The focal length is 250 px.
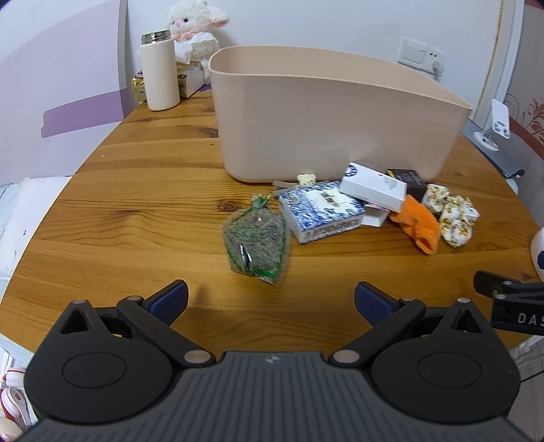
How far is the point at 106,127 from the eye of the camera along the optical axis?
22.88 inches

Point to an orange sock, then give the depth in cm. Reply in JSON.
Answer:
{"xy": [416, 221], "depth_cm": 20.2}

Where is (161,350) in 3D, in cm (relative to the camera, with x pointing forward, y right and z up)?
(6.3, -3.3, -3.8)

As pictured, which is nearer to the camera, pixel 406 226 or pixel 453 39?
pixel 406 226

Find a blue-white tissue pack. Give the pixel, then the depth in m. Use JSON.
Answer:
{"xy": [321, 211], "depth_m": 0.207}

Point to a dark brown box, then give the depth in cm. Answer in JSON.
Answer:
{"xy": [410, 180], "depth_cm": 23.3}

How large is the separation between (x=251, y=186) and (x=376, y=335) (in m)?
0.211

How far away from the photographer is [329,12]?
1.605 ft

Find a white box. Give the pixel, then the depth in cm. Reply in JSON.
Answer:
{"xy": [372, 187], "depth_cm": 20.8}

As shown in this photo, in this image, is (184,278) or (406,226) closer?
(184,278)

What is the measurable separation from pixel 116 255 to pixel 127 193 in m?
0.085

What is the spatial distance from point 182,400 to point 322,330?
0.435 ft

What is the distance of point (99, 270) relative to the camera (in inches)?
6.97

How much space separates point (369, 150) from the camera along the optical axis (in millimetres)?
224

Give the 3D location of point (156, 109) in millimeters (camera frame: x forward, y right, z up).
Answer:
(406, -218, 209)

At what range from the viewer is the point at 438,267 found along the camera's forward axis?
0.196m

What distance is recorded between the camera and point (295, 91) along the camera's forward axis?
176 mm

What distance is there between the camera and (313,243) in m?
0.211

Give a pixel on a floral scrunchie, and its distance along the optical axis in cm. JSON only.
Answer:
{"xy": [452, 212], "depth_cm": 21.4}

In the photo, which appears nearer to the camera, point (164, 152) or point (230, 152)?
point (230, 152)

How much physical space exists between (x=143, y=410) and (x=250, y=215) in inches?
6.86

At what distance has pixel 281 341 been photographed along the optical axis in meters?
0.153

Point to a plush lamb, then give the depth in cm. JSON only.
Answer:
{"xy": [195, 24], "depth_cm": 42.9}
